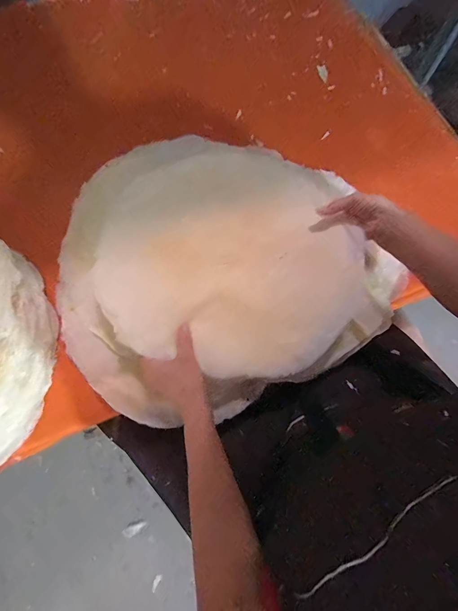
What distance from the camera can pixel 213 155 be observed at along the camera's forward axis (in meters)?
0.520

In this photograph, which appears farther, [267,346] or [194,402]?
[267,346]

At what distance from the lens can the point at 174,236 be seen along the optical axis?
470 mm

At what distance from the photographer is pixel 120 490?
0.896m

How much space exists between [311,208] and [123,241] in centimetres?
29.9

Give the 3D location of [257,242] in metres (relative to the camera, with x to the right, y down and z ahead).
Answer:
(0.046, -0.098, 0.470)

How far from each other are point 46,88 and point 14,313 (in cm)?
51.6

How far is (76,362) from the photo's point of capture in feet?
1.373

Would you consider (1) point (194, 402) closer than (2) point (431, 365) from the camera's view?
Yes

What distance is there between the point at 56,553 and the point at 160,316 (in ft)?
2.972

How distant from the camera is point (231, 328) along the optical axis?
0.428 metres

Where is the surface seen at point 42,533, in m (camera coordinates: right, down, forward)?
(-0.535, 0.655, 0.858)

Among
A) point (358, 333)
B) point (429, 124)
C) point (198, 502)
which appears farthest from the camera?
point (429, 124)

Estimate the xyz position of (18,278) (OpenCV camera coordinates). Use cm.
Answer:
(-27.8, -3.5, 39.4)

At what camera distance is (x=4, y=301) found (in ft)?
1.190

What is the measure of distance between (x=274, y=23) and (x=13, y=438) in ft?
2.953

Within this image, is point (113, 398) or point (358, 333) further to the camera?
point (358, 333)

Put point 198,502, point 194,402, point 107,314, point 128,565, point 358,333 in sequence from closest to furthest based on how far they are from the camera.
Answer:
point 198,502 → point 194,402 → point 107,314 → point 358,333 → point 128,565

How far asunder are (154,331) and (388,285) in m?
0.373

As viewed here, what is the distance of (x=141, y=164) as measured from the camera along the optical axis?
514mm

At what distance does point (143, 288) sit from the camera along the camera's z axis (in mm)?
429

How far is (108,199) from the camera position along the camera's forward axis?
481 mm

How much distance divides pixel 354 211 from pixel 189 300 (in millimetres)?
274
